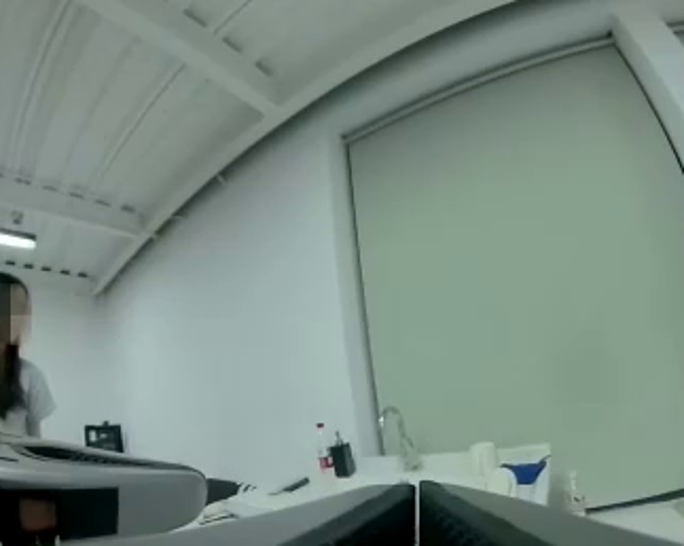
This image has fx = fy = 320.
- I'd like the distance from the camera to pixel (x=435, y=102). Give it in centimeters. No need to be exact. Spell it out.
- One hundred seventy-five centimetres.
- What's the as-the-crow-flies distance from pixel (x=435, y=102) to pixel (x=172, y=161) in centimeters? No need to be exact. Spell it out.
- Two hundred eleven centimetres.
- How much more depth does pixel (x=172, y=161) have than pixel (x=659, y=322) in centimeters? No need to be exact. Spell it out.
- One hundred seventy-four centimetres.
